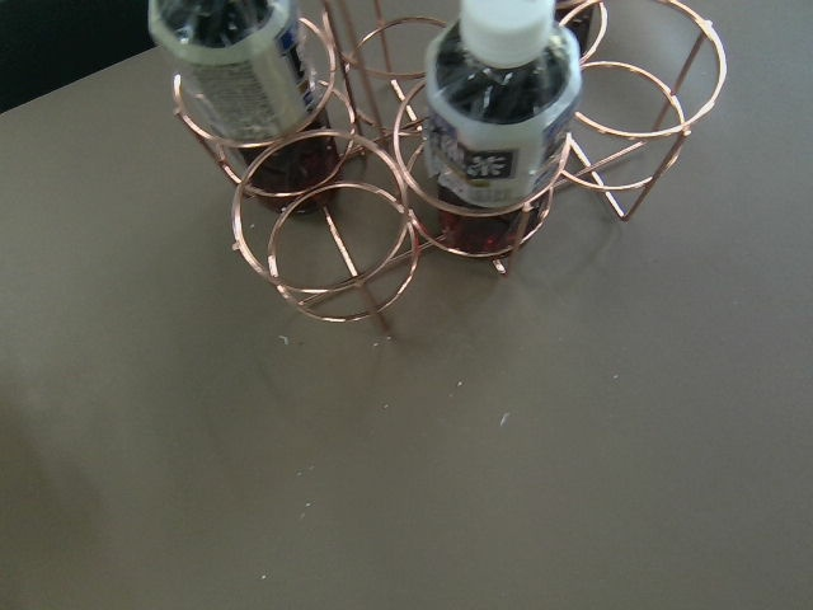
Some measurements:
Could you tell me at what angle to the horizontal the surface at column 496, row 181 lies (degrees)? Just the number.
88
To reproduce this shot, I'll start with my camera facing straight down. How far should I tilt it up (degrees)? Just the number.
16
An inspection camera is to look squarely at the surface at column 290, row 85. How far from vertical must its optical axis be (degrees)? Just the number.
89
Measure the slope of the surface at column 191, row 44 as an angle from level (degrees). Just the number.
41
